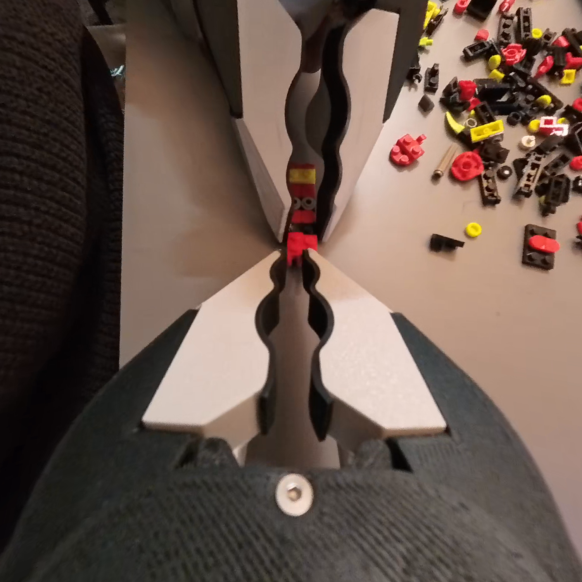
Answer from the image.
Work out how far the spot at x=541, y=273 is from the camera's viewpoint. Use centimeters. Round it. Digits only.
18
Work out how far the spot at x=151, y=194 is from the camera's viewpoint. Use centimeters. Round it. Digits only.
18
Work out how far the spot at x=540, y=84 is from the camera's viewpoint. Use centimeters. Round it. Digits only.
19
Work out how far the spot at x=2, y=96 is from the camera's viewpoint. Use centimeters. Round it. Digits only.
12
